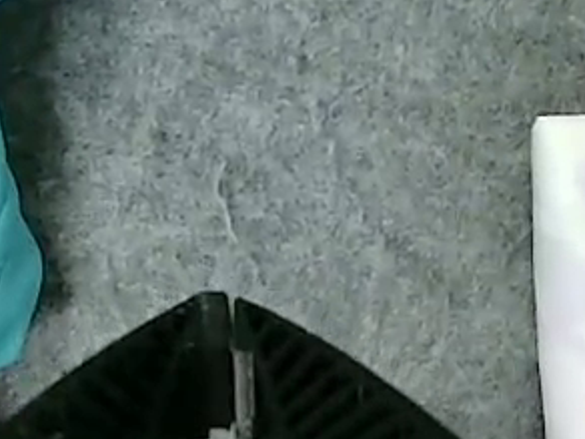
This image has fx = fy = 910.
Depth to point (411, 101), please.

Roughly 25.4 cm.

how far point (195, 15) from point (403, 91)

Roughly 6.1 cm.

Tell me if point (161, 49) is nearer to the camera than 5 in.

Nope.

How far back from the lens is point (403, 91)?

Roughly 25.3 cm.

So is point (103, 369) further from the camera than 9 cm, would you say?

Yep.

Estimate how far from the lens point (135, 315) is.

Roughly 25.4 cm.

